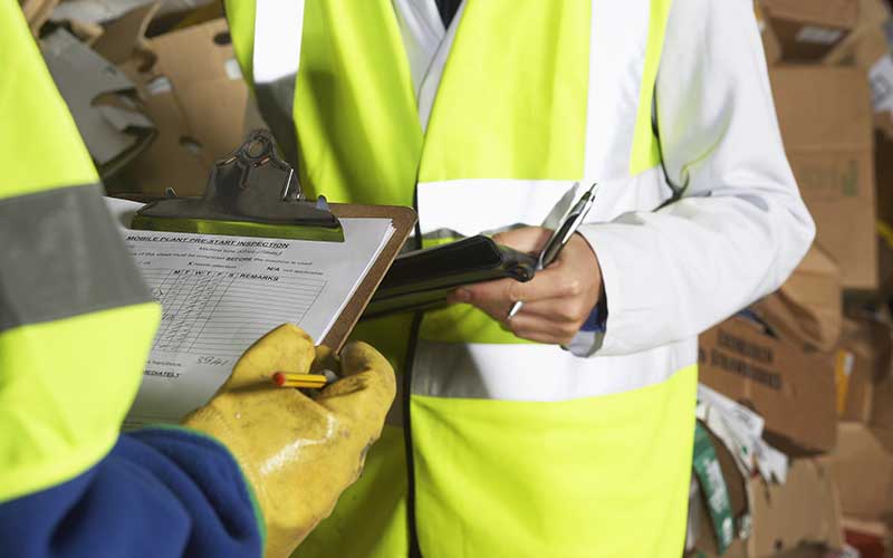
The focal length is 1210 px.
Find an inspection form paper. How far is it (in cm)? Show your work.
Pixel: (234, 299)
Edges: (154, 339), (391, 225)
Span in the image = sqrt((391 - 154)**2 + (339 - 225)**2) = 263 px
Actual span ~ 20.4 cm
Distance = focal length * actual span / span in the image = 1210 * 20.4 / 263 = 93.9 cm
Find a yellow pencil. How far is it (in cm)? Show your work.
Pixel: (299, 379)
Edges: (272, 378), (327, 382)
Span in the image = sqrt((327 - 272)**2 + (382 - 378)**2) = 55 px
Actual span ~ 3.8 cm
Distance = focal length * actual span / span in the image = 1210 * 3.8 / 55 = 83.6 cm
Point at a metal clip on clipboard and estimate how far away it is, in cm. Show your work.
Pixel: (247, 201)
Edges: (137, 212), (325, 199)
Span in the image = sqrt((325 - 137)**2 + (212 - 199)**2) = 188 px
Actual span ~ 15.6 cm
Distance = focal length * actual span / span in the image = 1210 * 15.6 / 188 = 100.4 cm
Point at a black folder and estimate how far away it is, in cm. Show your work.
Pixel: (445, 273)
Edges: (363, 314), (533, 256)
Span in the image = sqrt((533 - 363)**2 + (314 - 256)**2) = 180 px
Actual span ~ 14.6 cm
Distance = focal length * actual span / span in the image = 1210 * 14.6 / 180 = 98.1 cm
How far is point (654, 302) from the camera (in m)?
1.106
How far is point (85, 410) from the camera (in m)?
0.671
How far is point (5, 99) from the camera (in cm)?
65.9
